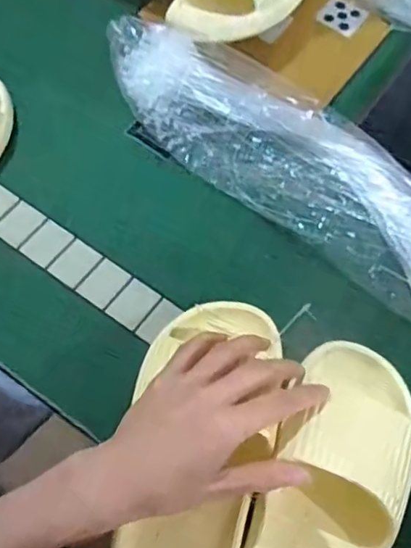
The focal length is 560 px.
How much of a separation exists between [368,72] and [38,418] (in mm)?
463

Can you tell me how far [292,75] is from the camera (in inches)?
23.49

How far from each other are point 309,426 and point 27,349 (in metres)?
0.23

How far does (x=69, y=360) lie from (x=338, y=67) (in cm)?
39.9

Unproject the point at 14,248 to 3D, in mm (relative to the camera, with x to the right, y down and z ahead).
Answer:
(-159, -19, 478)

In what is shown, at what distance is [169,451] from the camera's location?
0.32 m

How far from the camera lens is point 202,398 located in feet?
1.12

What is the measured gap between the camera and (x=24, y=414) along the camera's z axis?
0.41 meters

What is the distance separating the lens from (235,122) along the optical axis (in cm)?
52.9

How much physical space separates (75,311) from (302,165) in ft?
0.78

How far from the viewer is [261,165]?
52.5cm

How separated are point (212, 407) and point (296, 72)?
0.39 m

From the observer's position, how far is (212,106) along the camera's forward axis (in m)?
0.53

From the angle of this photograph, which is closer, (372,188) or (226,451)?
(226,451)

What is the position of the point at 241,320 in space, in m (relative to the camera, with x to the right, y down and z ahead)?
(0.027, 0.037, 0.432)

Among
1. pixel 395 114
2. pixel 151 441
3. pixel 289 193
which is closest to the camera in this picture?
pixel 151 441

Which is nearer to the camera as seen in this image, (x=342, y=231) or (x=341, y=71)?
(x=342, y=231)

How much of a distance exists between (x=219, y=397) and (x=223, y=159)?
0.25 metres

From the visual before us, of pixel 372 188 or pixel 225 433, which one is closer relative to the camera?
pixel 225 433

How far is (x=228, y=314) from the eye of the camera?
438 mm

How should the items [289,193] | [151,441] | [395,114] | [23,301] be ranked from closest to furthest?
[151,441], [23,301], [289,193], [395,114]

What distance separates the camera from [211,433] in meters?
0.33

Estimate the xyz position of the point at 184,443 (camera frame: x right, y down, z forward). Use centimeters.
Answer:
(-1.3, 10.2, 32.6)
